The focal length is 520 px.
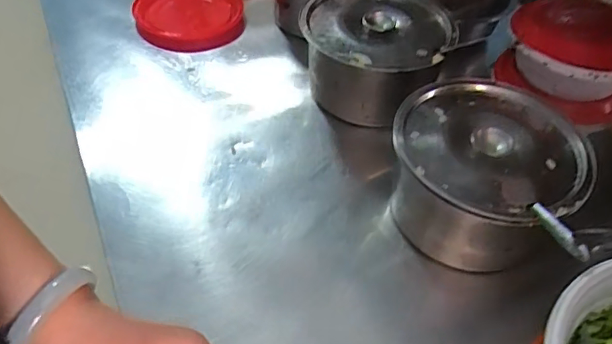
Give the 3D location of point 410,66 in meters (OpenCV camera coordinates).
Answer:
(0.121, -0.122, 0.591)

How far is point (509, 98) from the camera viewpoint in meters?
0.561

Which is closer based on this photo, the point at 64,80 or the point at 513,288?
the point at 513,288

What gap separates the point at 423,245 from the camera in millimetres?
549

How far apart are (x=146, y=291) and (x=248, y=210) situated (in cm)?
13.2

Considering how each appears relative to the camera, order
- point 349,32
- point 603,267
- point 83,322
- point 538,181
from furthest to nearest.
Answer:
point 349,32 → point 538,181 → point 603,267 → point 83,322

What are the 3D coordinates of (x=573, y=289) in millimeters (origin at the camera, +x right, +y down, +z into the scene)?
(213, 94, 405)

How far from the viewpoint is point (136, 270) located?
0.529m

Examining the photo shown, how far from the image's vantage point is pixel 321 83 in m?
0.662

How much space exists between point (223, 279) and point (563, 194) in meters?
0.334

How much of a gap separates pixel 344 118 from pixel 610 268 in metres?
0.360

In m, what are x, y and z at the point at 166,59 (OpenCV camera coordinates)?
(-0.206, -0.167, 0.776)

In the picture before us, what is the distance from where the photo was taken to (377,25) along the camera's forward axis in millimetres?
642

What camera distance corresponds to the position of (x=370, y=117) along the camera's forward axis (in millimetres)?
659

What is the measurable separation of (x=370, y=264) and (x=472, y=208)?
0.139m

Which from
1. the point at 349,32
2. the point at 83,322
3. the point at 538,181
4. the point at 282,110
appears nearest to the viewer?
the point at 83,322

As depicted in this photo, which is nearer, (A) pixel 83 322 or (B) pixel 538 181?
(A) pixel 83 322

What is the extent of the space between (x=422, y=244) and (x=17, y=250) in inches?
14.71

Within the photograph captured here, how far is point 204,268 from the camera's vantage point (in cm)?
52.7

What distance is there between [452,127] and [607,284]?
0.204 m

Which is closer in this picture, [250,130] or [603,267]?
[603,267]

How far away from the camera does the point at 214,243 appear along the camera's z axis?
0.546m

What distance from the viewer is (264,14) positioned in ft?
3.083
